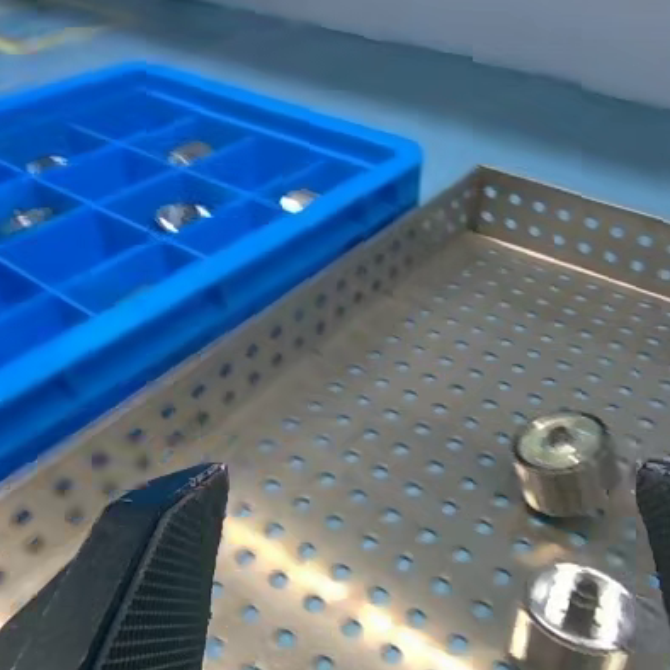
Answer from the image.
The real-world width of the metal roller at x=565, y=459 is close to 3.6 centimeters.
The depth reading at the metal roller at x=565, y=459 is 24.1 centimeters.
